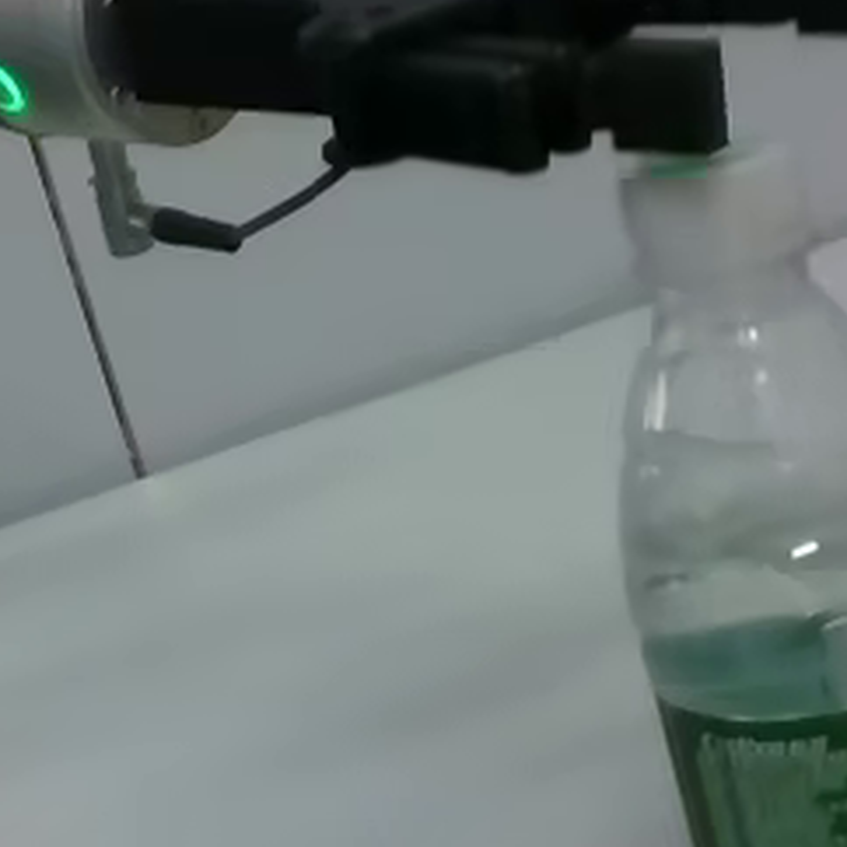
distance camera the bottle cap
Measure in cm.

approximately 36.8 centimetres

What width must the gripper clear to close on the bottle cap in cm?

approximately 2.0 centimetres

